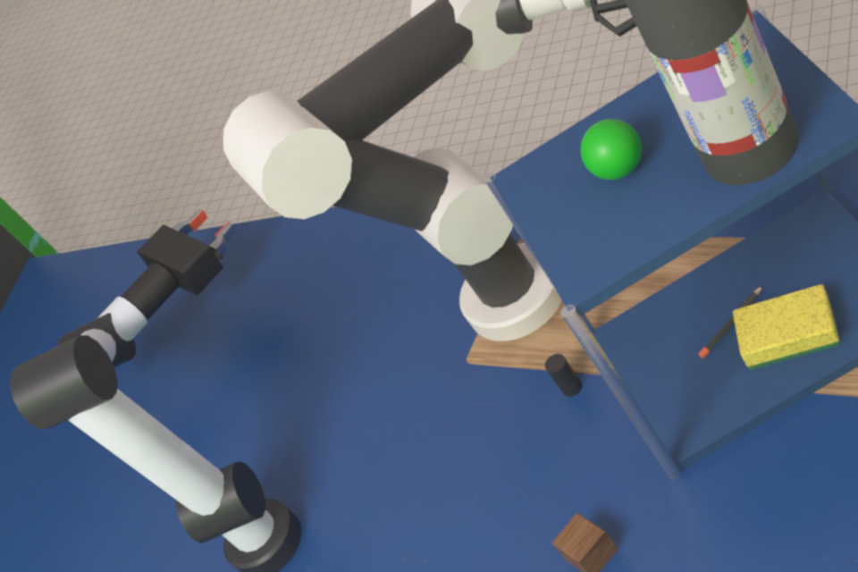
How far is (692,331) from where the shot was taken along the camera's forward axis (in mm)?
1412

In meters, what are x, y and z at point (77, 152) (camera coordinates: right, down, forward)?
(-1.068, -0.406, 3.871)

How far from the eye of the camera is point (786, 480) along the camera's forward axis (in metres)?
1.26

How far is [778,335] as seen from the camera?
1316mm

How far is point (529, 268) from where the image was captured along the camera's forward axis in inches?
60.73

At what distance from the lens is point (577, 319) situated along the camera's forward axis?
113.7 centimetres

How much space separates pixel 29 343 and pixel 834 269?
1278mm

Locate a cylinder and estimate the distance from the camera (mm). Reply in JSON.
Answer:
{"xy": [563, 374], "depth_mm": 1427}

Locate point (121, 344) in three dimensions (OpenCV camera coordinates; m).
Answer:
(-0.415, 0.079, 1.717)

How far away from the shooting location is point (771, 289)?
1396 millimetres

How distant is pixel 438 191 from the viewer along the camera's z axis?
55.47 inches

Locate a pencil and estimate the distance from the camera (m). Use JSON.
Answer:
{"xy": [727, 325], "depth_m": 1.385}

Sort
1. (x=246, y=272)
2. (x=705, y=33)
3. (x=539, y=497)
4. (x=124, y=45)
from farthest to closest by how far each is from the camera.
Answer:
(x=124, y=45)
(x=246, y=272)
(x=539, y=497)
(x=705, y=33)

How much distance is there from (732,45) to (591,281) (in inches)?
9.66

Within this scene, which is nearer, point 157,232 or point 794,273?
point 794,273

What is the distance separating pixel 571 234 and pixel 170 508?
2.422 feet

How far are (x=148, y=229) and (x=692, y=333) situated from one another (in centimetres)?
226.8

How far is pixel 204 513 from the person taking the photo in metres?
1.43

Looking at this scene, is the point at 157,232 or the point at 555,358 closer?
the point at 555,358
